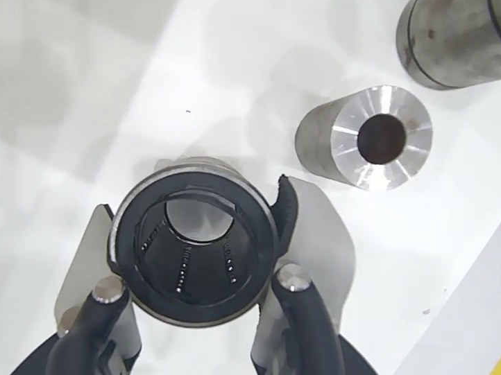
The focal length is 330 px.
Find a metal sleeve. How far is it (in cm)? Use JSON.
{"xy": [366, 137], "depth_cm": 12.1}
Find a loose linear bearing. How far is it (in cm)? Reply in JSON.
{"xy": [477, 26], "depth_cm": 10.6}
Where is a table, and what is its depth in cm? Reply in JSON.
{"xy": [53, 61], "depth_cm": 16.0}
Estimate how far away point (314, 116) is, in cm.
14.5
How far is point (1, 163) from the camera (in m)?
0.170
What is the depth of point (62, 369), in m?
0.070
